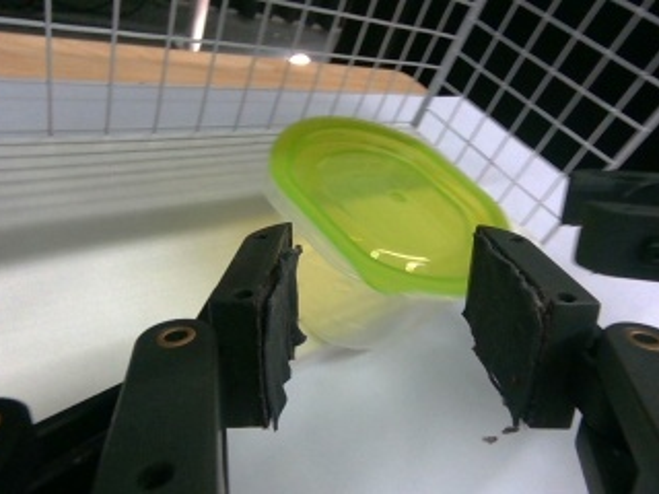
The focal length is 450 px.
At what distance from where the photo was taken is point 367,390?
0.199 m

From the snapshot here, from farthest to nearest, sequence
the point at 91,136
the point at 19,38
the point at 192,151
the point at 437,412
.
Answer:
the point at 19,38 → the point at 192,151 → the point at 91,136 → the point at 437,412

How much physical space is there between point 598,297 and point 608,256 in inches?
9.01

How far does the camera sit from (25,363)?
5.55 inches

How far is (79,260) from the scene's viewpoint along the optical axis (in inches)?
6.83

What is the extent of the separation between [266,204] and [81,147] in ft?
0.306

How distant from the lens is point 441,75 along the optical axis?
37.3cm

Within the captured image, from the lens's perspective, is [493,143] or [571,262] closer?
[571,262]

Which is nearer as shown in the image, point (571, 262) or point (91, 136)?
point (91, 136)

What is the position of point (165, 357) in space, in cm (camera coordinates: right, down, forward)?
(-2.4, 1.6, 6.5)

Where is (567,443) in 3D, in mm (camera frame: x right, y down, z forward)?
(120, 99, 221)

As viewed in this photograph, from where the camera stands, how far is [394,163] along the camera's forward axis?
0.208 metres

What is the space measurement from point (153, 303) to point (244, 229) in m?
0.062

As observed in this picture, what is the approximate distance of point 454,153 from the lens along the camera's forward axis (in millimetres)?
390

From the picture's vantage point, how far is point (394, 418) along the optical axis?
0.193 m

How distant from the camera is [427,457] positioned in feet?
0.611

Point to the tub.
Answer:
(373, 219)

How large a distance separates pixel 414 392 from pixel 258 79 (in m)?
0.324
